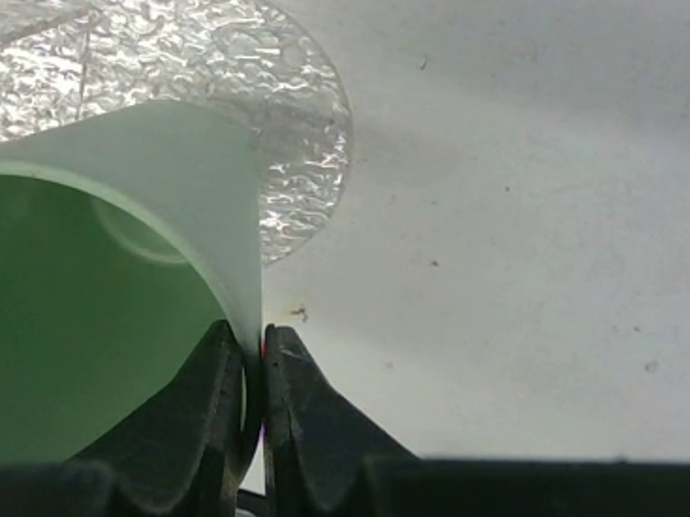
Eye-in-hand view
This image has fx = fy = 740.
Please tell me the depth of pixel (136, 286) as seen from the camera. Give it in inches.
Approximately 8.8 in.
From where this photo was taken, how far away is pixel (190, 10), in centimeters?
Approximately 26.6 cm.
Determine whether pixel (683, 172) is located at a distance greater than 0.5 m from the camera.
No.
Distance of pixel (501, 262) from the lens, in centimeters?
Approximately 30.7 cm.
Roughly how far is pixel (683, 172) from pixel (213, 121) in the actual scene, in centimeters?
Approximately 17.5 cm.
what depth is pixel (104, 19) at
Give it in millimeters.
Approximately 269 mm.
